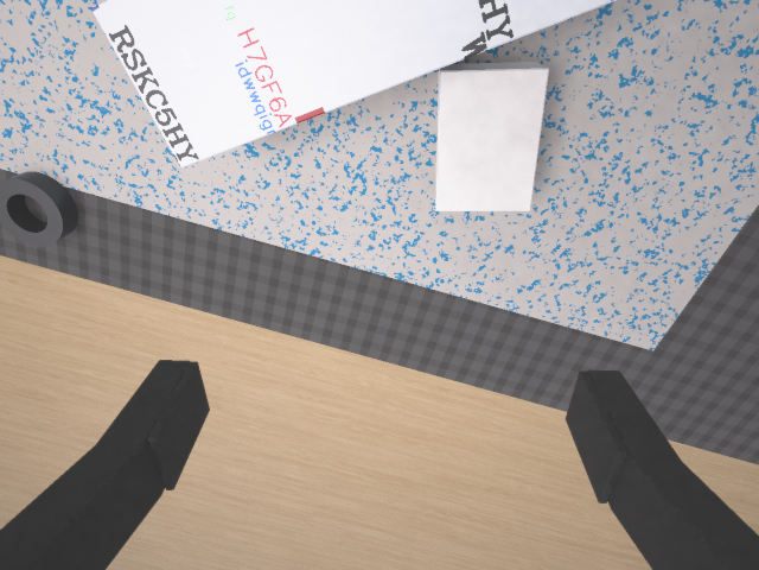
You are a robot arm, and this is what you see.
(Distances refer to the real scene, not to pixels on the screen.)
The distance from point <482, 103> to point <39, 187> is 13 in.
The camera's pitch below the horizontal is 60°.
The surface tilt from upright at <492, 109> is 90°.
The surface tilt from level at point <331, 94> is 0°.
